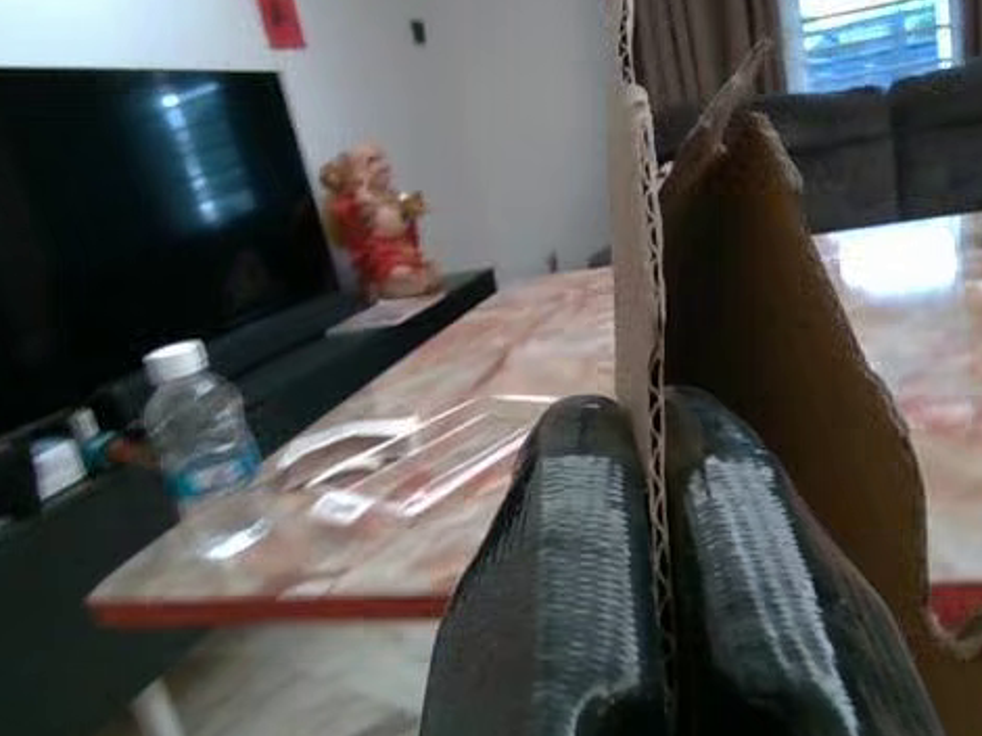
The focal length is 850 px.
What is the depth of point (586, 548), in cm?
6.2
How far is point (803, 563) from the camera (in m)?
0.06
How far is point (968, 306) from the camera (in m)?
0.71
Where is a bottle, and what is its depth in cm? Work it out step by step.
Location: (195, 423)
Endpoints: (168, 345), (244, 549)
Size in pixels = √((244 − 168)² + (549 − 345)²) = 218 px
True size ≈ 13.3 cm
Distance from the camera = focal length × true size / size in pixels = 850 × 13.3 / 218 = 51.9 cm
